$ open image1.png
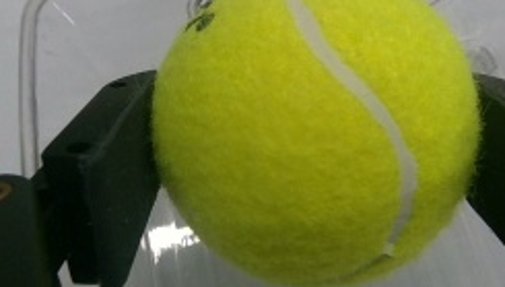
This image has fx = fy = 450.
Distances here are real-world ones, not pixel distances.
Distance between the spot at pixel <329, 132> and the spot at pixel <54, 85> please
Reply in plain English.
Around 14 cm.

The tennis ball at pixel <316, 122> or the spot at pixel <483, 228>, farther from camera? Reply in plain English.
The spot at pixel <483, 228>, I'd say.

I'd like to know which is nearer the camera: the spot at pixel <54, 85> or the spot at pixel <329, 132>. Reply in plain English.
The spot at pixel <329, 132> is in front.

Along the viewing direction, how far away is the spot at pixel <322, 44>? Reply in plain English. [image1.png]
Roughly 6 cm from the viewpoint.

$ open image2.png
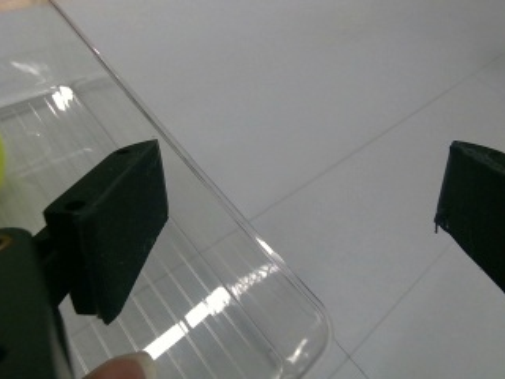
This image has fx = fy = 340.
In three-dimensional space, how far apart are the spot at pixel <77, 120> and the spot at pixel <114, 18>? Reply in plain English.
14 cm

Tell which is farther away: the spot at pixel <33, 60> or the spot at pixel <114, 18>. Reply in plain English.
The spot at pixel <114, 18> is the more distant one.

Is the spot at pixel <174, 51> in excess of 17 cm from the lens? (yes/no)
yes

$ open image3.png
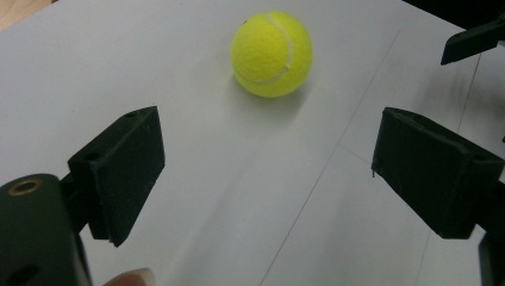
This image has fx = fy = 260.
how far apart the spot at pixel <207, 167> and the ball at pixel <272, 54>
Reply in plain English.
Best guess: 9 cm.

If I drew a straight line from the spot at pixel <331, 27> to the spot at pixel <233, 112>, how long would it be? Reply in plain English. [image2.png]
About 18 cm apart.

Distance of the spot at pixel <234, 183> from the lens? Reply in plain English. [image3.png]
19 cm or so.

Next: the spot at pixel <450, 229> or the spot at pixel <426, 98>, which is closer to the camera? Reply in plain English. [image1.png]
Should be the spot at pixel <426, 98>.

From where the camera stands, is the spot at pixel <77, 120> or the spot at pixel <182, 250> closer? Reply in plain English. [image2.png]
The spot at pixel <182, 250> is nearer.

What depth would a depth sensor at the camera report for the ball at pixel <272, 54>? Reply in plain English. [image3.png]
18 cm or so.

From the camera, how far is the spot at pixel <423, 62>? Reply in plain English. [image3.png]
Roughly 29 cm from the viewpoint.

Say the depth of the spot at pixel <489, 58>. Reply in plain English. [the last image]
About 31 cm from the camera.

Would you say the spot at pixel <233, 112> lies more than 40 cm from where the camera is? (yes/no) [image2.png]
no

